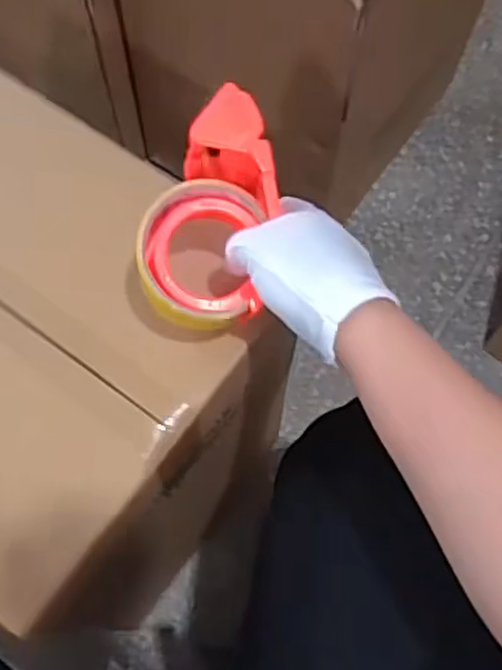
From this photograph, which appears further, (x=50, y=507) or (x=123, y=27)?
(x=123, y=27)

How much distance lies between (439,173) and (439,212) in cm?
6.5

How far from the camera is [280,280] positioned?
0.394 metres

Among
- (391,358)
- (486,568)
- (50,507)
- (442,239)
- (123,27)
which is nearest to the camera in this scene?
(486,568)

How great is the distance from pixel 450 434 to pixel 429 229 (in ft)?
2.370

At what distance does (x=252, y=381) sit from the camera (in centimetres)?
53.5

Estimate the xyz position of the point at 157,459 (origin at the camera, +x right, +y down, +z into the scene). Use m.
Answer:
(-0.062, 0.081, 0.447)

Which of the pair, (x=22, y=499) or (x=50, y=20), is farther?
(x=50, y=20)

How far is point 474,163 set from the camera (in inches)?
41.91

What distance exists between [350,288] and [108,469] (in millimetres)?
195

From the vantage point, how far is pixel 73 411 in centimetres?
46.3

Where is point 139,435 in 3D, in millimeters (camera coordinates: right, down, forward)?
(-75, 67, 454)

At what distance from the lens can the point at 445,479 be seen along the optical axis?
13.75 inches

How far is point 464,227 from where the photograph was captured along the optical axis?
1024 millimetres

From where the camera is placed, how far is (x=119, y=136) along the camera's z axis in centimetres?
94.6

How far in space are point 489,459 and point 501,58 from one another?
0.970 m

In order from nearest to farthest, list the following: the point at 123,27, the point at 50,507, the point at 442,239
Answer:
the point at 50,507, the point at 123,27, the point at 442,239

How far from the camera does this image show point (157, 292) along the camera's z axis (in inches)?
16.35

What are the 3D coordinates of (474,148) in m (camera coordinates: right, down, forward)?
(0.332, -0.276, 1.076)

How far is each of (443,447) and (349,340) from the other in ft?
0.247

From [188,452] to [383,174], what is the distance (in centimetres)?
68.2

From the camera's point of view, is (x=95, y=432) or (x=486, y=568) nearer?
(x=486, y=568)

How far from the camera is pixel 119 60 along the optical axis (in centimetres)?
87.0
